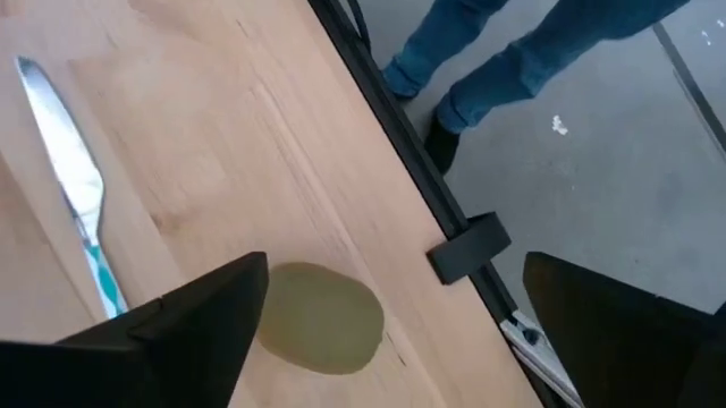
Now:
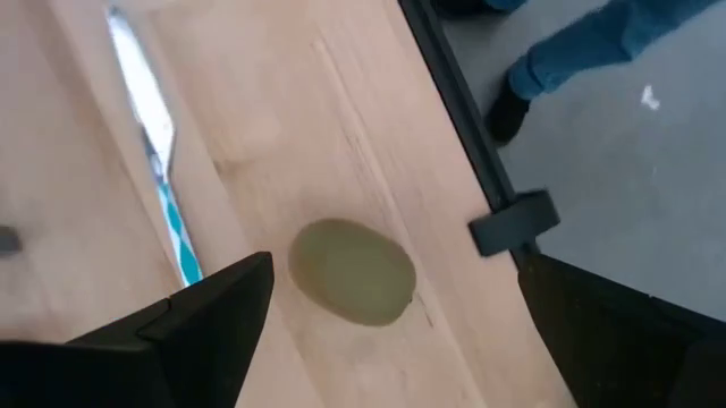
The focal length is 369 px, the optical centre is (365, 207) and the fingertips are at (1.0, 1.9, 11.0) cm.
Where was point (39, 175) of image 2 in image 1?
out of view
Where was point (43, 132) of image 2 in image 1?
out of view
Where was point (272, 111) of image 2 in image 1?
[215, 158]
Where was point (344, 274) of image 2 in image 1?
[310, 321]
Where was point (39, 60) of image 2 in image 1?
out of view
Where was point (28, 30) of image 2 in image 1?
out of view
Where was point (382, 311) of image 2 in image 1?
[354, 355]
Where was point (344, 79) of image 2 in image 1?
[287, 120]
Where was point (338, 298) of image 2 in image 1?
[307, 349]
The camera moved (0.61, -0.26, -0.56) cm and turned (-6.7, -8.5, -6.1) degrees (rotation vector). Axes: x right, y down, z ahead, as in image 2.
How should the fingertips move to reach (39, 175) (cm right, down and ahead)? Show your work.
Same point in image 1: out of view, so can't triangulate
Estimated depth ≈ 20.6 cm
Right of the camera ≈ -18.5 cm
Down from the camera ≈ -1.8 cm
From the fingertips = (right, down, depth) − fingertips = (-18.5, -1.8, 20.6) − (1.0, 1.9, 11.0) = (-19.5, -3.7, 9.6) cm
Between the fingers? no
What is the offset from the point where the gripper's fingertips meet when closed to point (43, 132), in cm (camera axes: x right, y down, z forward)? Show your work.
Same point in image 1: out of view, so can't triangulate
Estimated depth ≈ 20.8 cm
Right of the camera ≈ -18.5 cm
Down from the camera ≈ -4.3 cm
From the fingertips = (right, down, depth) − fingertips = (-18.5, -4.3, 20.8) − (1.0, 1.9, 11.0) = (-19.5, -6.2, 9.8) cm
Between the fingers? no
